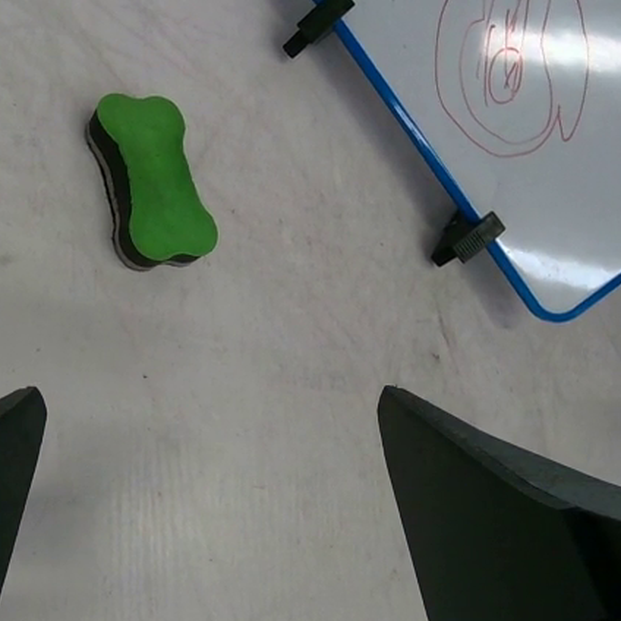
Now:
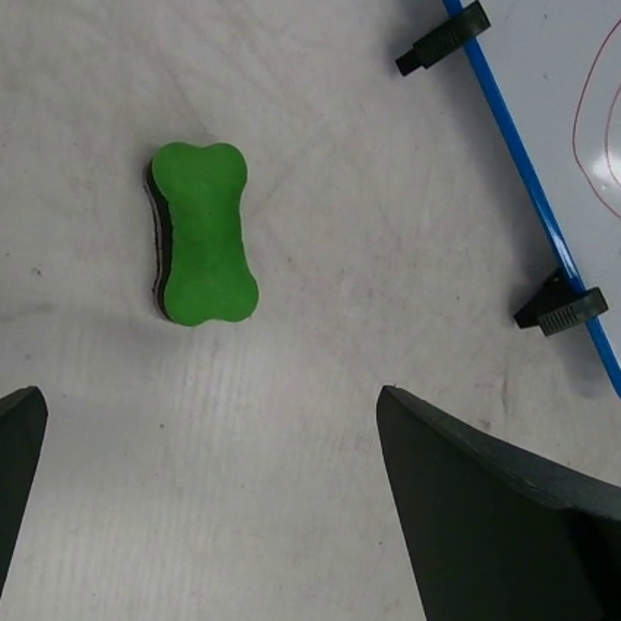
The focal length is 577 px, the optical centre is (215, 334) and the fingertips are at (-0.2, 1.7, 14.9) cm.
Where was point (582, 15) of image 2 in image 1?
out of view
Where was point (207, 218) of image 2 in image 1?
[157, 160]
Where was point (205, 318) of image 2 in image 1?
[172, 251]
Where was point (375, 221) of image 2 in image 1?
[298, 179]
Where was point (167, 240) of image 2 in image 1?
[122, 184]
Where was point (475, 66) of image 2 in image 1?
[347, 44]
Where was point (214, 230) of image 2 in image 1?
[165, 170]
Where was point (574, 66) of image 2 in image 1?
[424, 36]
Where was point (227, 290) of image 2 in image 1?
[188, 225]
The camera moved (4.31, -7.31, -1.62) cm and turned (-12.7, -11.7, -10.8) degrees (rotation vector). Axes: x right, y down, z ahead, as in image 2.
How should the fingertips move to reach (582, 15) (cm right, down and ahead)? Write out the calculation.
In image 1: out of view, so can't triangulate
Estimated depth ≈ 24.4 cm
Right of the camera ≈ 15.7 cm
Down from the camera ≈ -13.7 cm
Offset = (right, down, depth) − fingertips = (15.7, -13.7, 24.4) − (-0.2, 1.7, 14.9) = (15.9, -15.4, 9.5) cm
If I closed now, would that point be between the fingertips? no
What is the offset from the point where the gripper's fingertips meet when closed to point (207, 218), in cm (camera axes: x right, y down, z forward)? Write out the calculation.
In image 1: (157, 160)
Lens distortion: small
With the camera's turn undone = (157, 160) rotated by (12.7, 11.7, 10.8) degrees = (326, 9)
Shift in y = 9 − 218 = -209 px
Pixels from centre = 9 − 334 = -325 px
Depth = (focal length × move down − pixels from centre × move ahead) ÷ shift = (577 × (-7.31) − (-325) × (-1.62)) ÷ (-209) = (-4217.87 − 526.5) ÷ (-209) = -4744.37 ÷ (-209) = 22.7 cm
Right of the camera = (x − centre x) × depth ÷ focal length = (207 − 215) × 22.7 ÷ 577 = -0.3 cm
Down from the camera = (y − centre y) × depth ÷ focal length = (218 − 334) × 22.7 ÷ 577 = -4.6 cm
Offset = (right, down, depth) − fingertips = (-0.3, -4.6, 22.7) − (-0.2, 1.7, 14.9) = (-0.1, -6.3, 7.8) cm
If I closed now, would that point be between the fingertips? no
